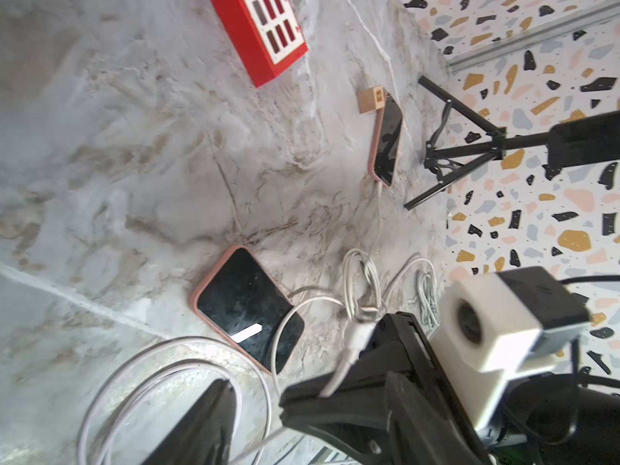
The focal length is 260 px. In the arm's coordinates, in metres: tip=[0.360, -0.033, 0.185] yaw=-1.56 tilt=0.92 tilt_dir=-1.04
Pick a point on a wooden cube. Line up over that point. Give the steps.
Wooden cube: at (370, 97)
Where the gripper would land: (150, 301)
Gap right in the picture ≈ 0.297 m
Gap up in the picture ≈ 0.235 m
Picture right, in the arm's axes = (cos(yaw), sin(yaw)) = (cos(-1.56), sin(-1.56)) = (0.011, -1.000)
Picture up, in the arm's axes = (-sin(yaw), cos(yaw)) = (1.000, 0.011)
Move = gap right * picture right + gap up * picture up = 0.297 * (0.011, -1.000) + 0.235 * (1.000, 0.011) = (0.238, -0.294) m
New position = tip + move = (0.360, -0.033) + (0.238, -0.294) = (0.598, -0.327) m
Length of the move = sqrt(0.238^2 + (-0.294)^2) = 0.378 m
Already lined up (within 0.02 m)? 0.378 >= 0.02, so no
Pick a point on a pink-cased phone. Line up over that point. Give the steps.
Pink-cased phone: at (231, 250)
Where the gripper would land: (150, 301)
Gap right in the picture ≈ 0.066 m
Gap up in the picture ≈ 0.033 m
Picture right, in the arm's axes = (cos(yaw), sin(yaw)) = (cos(-1.56), sin(-1.56)) = (0.011, -1.000)
Picture up, in the arm's axes = (-sin(yaw), cos(yaw)) = (1.000, 0.011)
Move = gap right * picture right + gap up * picture up = 0.066 * (0.011, -1.000) + 0.033 * (1.000, 0.011) = (0.034, -0.066) m
New position = tip + move = (0.360, -0.033) + (0.034, -0.066) = (0.394, -0.099) m
Length of the move = sqrt(0.034^2 + (-0.066)^2) = 0.074 m
Already lined up (within 0.02 m)? 0.074 >= 0.02, so no
